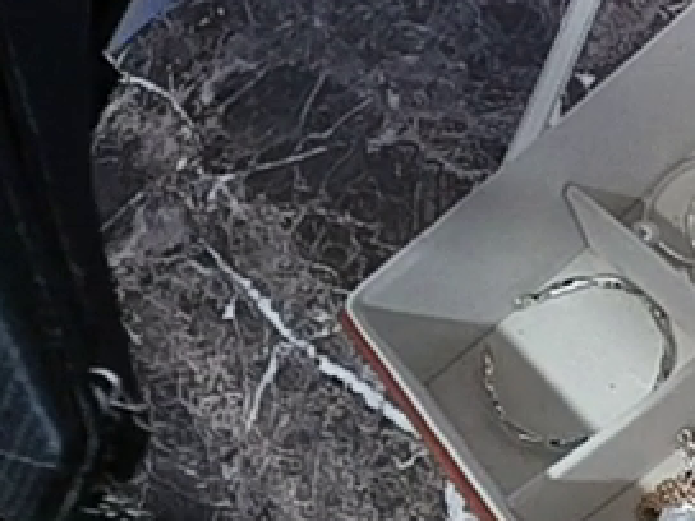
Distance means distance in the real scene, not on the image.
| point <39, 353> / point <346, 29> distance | 0.42 m |
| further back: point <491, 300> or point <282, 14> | Point <282, 14> |
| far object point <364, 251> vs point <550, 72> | Point <364, 251> |
